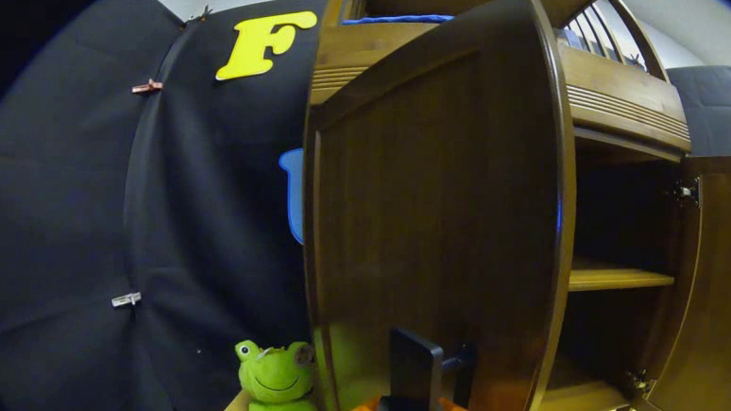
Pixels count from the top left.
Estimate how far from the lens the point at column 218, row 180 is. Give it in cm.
78.6

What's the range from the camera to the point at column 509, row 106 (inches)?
4.5

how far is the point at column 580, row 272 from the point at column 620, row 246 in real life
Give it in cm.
20.6

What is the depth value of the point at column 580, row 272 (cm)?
35.7

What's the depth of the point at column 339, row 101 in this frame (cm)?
28.7

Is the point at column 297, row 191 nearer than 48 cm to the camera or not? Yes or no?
No.

